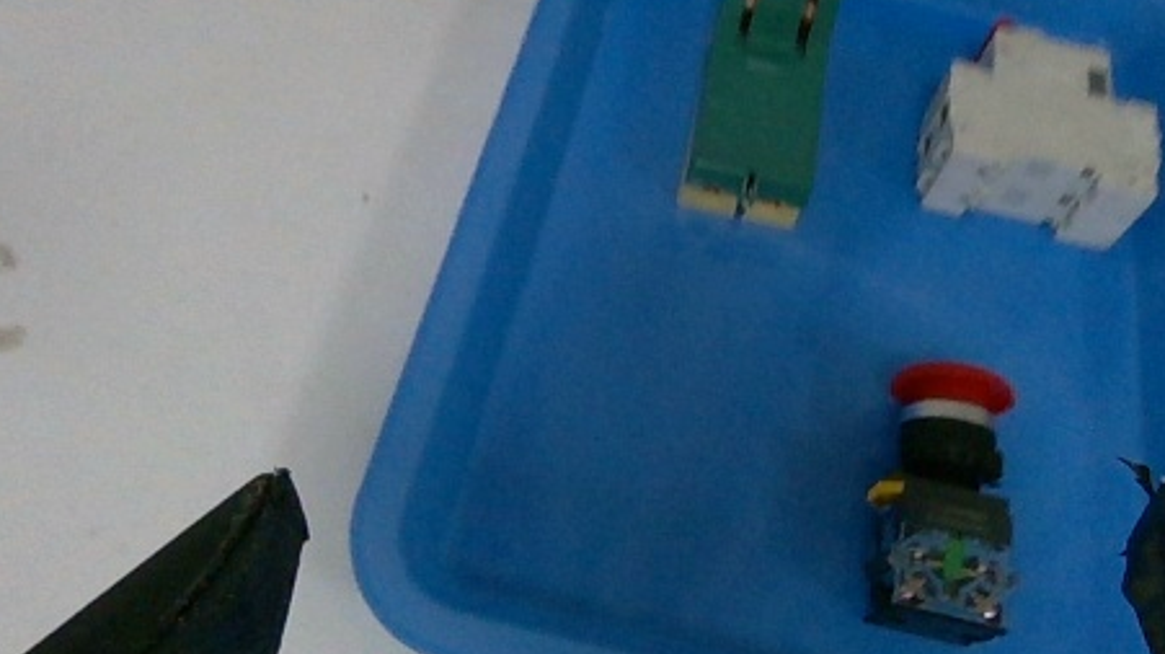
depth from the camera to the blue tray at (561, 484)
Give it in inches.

Its depth is about 12.5 in.

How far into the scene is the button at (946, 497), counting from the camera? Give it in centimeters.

That's 29.0 cm.

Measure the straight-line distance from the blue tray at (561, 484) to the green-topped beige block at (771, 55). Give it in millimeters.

Looks like 169 mm.

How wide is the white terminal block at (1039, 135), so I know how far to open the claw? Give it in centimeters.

Close to 8.0 cm.

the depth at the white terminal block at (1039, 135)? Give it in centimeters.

Close to 35.8 cm.

